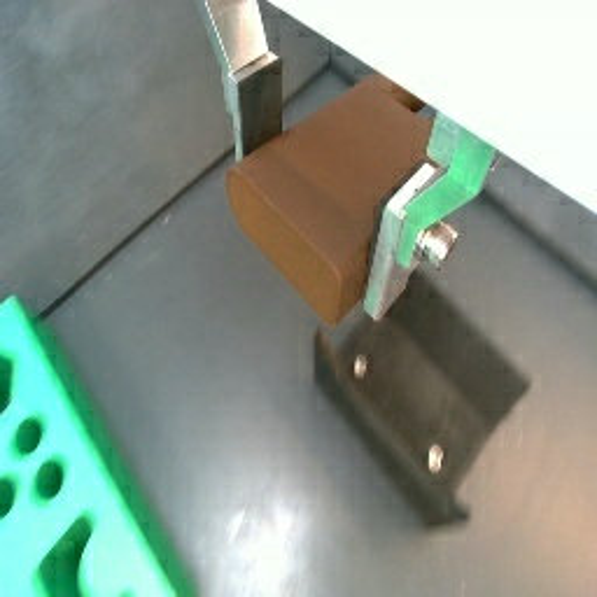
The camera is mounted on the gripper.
pixel x=82, y=523 or pixel x=173, y=110 farther away = pixel x=173, y=110
greater camera distance (pixel x=234, y=518, pixel x=376, y=290) = pixel x=234, y=518
pixel x=579, y=455 depth value (metres) = 0.28
pixel x=348, y=504 depth from viewpoint (metres) = 0.27
pixel x=159, y=222 camera depth (metres) = 0.38
spatial distance pixel x=376, y=290 to pixel x=234, y=518 (metres) = 0.21
